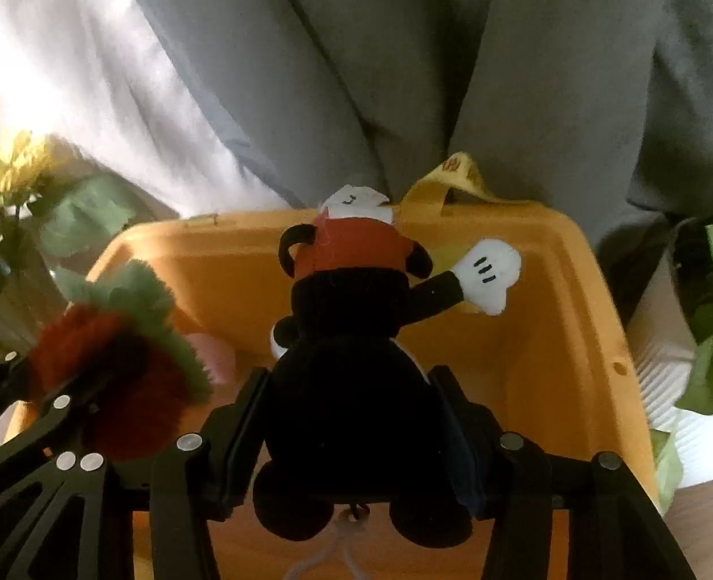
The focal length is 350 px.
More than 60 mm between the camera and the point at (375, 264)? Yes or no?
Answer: yes
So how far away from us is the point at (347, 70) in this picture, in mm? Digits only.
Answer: 165
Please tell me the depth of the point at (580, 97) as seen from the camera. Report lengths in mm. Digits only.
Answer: 110
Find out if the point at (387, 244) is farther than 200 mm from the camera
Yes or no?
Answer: no
